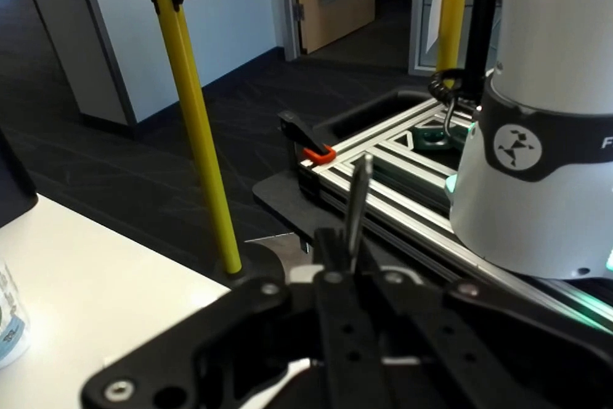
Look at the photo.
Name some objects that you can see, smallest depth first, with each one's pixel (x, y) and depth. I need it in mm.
1. black and red clamp: [292, 127], 605 mm
2. black rounded object: [257, 260], 1723 mm

